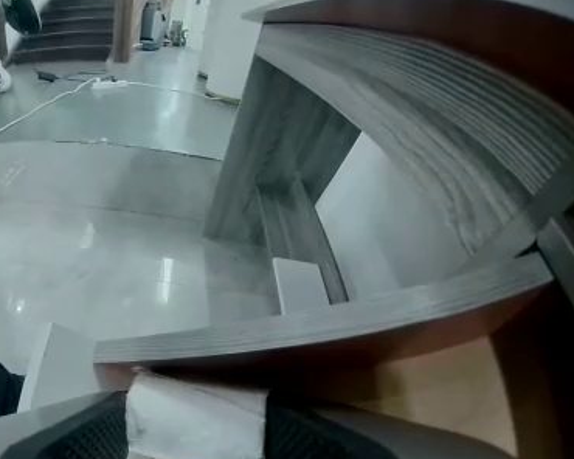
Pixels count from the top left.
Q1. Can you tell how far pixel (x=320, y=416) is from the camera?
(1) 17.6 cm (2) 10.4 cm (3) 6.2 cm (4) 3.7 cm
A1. 3

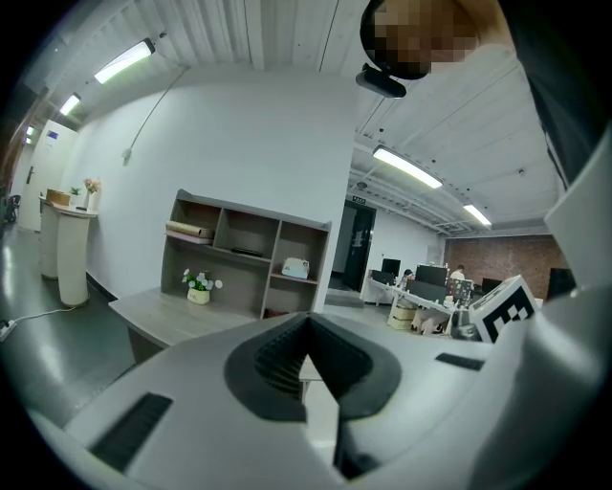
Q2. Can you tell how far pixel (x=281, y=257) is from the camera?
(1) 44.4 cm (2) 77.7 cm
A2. 2

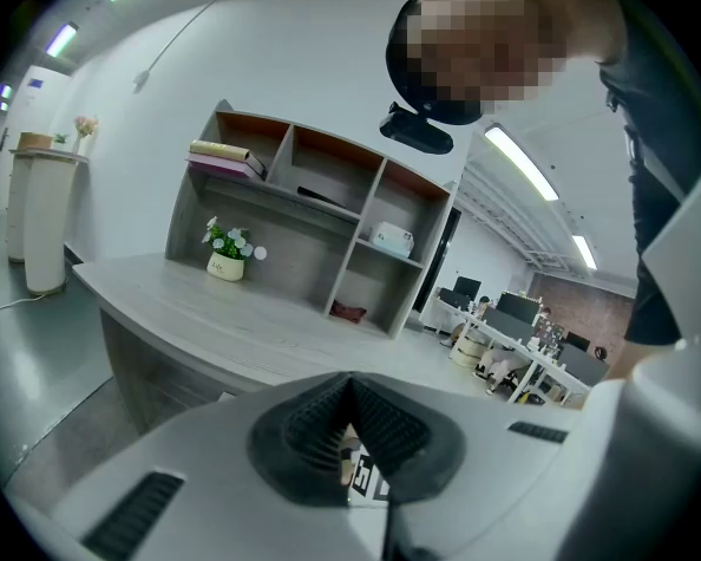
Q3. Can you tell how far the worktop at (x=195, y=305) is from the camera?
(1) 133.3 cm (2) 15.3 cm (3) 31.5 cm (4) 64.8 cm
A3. 3

